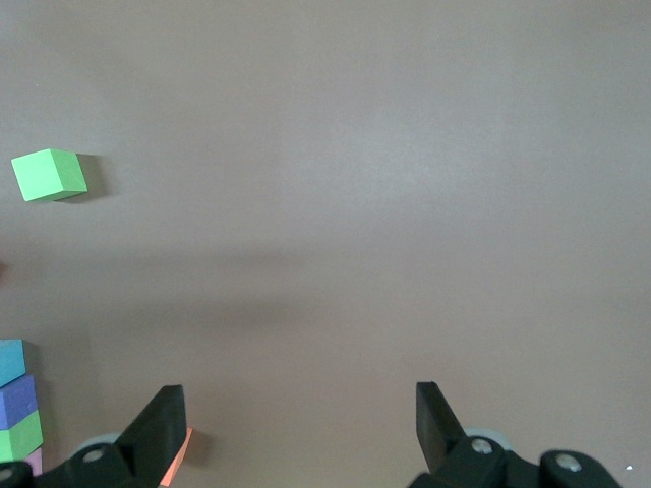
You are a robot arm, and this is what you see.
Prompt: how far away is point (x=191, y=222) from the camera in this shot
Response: 613 millimetres

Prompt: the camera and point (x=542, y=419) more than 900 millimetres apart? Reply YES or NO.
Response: NO

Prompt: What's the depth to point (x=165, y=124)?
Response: 596 millimetres

